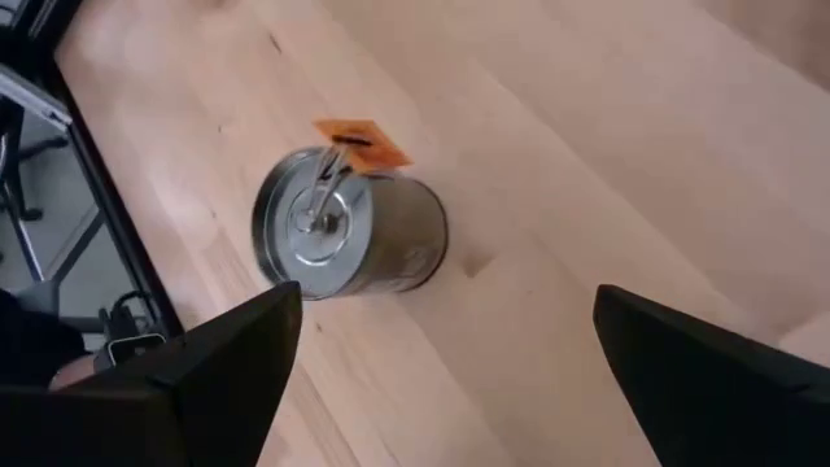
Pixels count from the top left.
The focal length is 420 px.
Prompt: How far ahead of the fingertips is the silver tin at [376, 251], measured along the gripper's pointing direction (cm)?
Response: 8.8 cm

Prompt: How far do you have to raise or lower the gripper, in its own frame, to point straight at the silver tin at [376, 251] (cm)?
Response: down by 2.3 cm

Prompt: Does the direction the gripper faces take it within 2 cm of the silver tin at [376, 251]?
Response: no

